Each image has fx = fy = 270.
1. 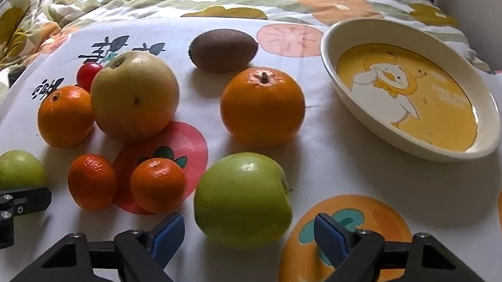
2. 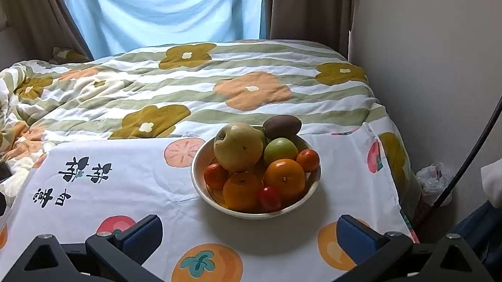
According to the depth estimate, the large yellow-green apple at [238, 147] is 378 mm from the camera.
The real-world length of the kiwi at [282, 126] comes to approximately 68 mm.
